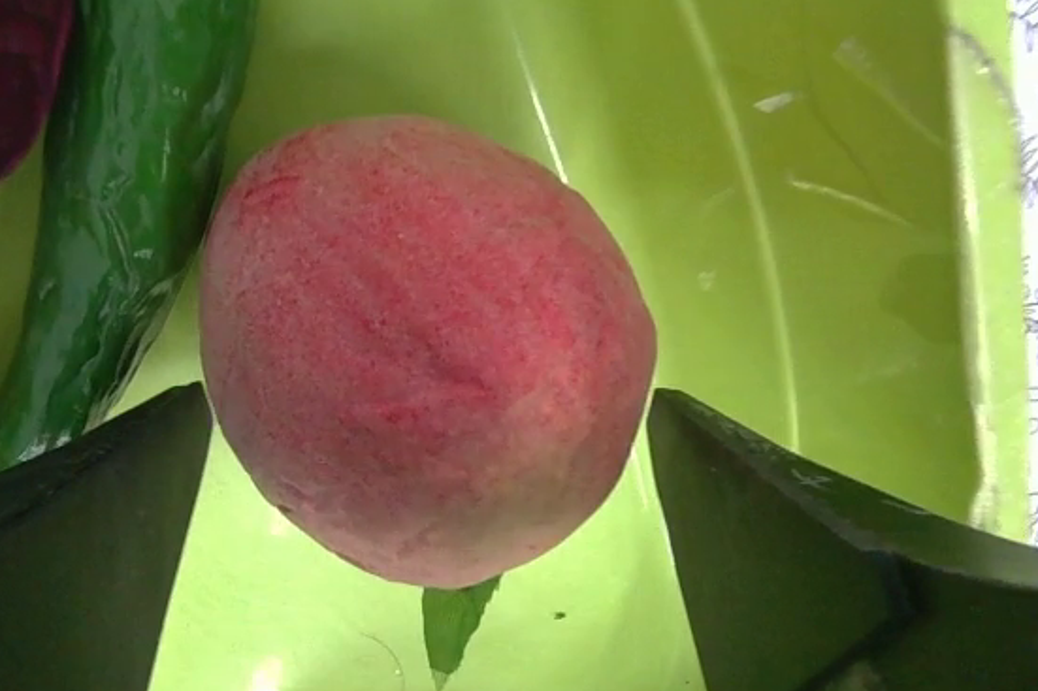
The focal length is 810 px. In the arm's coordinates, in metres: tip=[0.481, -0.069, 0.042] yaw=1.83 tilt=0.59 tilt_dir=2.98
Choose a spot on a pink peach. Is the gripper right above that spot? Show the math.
Pink peach: at (426, 332)
Spot straight below the gripper: (425, 404)
Offset right in the image ~ -0.010 m
Offset up in the image ~ 0.029 m
Image right, in the arm's axes = (cos(yaw), sin(yaw)) = (cos(1.83), sin(1.83)) = (-0.256, 0.967)
Image up, in the arm's axes = (-sin(yaw), cos(yaw)) = (-0.967, -0.256)
Move = offset right * image right + offset up * image up = -0.010 * (-0.256, 0.967) + 0.029 * (-0.967, -0.256) = (-0.025, -0.017) m
New position = tip + move = (0.481, -0.069) + (-0.025, -0.017) = (0.456, -0.086) m
Length of the move = sqrt((-0.025)**2 + (-0.017)**2) = 0.030 m
Lined up (within 0.02 m)? 0.030 >= 0.02, so no
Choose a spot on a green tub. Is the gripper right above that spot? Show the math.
Green tub: at (765, 125)
Spot straight below the gripper: (425, 404)
Offset right in the image ~ 0.047 m
Offset up in the image ~ 0.053 m
Image right, in the arm's axes = (cos(yaw), sin(yaw)) = (cos(1.83), sin(1.83)) = (-0.256, 0.967)
Image up, in the arm's axes = (-sin(yaw), cos(yaw)) = (-0.967, -0.256)
Move = offset right * image right + offset up * image up = 0.047 * (-0.256, 0.967) + 0.053 * (-0.967, -0.256) = (-0.063, 0.032) m
New position = tip + move = (0.481, -0.069) + (-0.063, 0.032) = (0.418, -0.037) m
Length of the move = sqrt((-0.063)**2 + 0.032**2) = 0.071 m
Lined up (within 0.02 m)? 0.071 >= 0.02, so no
